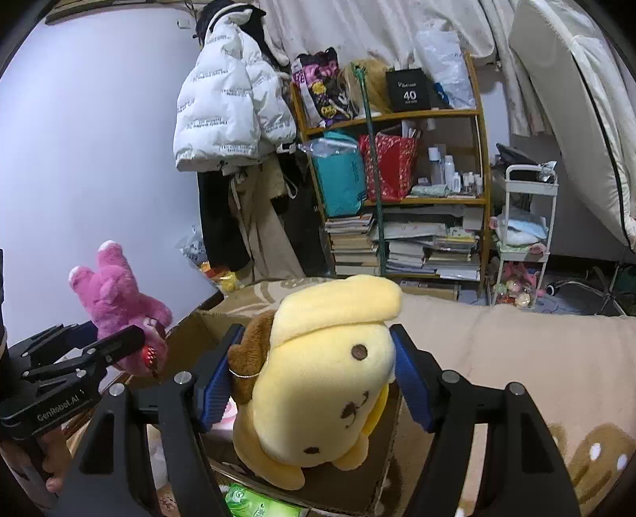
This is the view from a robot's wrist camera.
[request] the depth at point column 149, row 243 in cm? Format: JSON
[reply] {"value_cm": 94.0}
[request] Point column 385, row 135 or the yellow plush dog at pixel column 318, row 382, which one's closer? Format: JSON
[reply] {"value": "yellow plush dog at pixel column 318, row 382"}
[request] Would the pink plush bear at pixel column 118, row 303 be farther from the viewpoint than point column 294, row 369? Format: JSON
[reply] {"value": true}
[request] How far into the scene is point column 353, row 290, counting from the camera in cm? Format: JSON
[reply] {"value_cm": 10.3}
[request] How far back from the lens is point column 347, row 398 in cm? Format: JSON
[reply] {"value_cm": 8.0}
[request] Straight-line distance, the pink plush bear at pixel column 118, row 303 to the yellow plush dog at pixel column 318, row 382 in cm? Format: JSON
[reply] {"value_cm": 16.9}
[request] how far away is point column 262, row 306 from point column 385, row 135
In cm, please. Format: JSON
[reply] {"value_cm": 71.7}
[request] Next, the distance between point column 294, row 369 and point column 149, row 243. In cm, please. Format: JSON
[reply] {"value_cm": 115.7}
